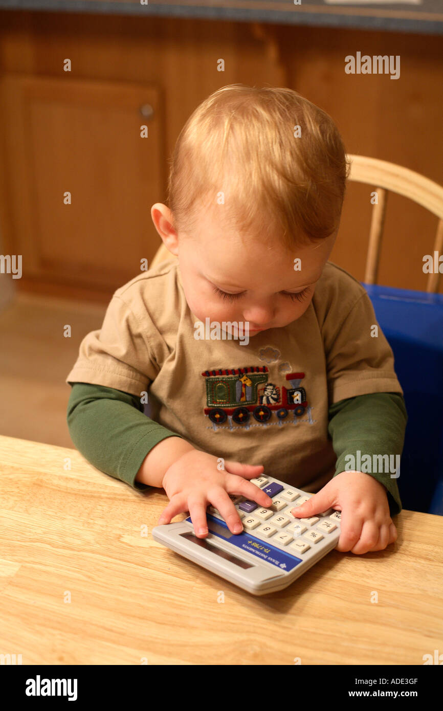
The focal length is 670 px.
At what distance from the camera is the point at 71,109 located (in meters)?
1.92

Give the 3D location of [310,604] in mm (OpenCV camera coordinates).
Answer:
(58, 162, 437)

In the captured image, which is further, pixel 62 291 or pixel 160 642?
pixel 62 291

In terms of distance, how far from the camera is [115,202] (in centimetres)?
198

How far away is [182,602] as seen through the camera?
17.1 inches

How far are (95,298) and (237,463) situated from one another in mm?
1686

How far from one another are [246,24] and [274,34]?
0.28 feet

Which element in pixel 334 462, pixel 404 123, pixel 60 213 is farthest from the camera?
pixel 60 213

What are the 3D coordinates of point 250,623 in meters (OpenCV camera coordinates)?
(0.02, 0.17, 0.42)

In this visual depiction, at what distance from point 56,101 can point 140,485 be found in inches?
65.1

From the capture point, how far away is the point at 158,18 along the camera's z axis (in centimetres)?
174

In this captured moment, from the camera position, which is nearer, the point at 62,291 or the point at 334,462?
the point at 334,462

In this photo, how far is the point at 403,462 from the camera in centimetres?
90

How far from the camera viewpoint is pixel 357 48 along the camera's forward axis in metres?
1.55

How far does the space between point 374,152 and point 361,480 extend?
4.19 feet

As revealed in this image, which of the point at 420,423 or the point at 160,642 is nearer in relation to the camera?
the point at 160,642

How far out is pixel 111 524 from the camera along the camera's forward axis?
1.65 ft

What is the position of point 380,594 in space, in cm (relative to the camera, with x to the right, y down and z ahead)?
(11, 16, 45)

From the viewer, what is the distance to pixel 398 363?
3.01 feet

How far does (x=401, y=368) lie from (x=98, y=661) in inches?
24.9

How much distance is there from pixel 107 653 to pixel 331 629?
0.14 metres

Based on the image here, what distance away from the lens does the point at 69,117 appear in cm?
193

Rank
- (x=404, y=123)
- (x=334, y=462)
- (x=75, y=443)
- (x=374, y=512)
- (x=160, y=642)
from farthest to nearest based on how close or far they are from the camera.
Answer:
(x=404, y=123) > (x=334, y=462) > (x=75, y=443) > (x=374, y=512) > (x=160, y=642)
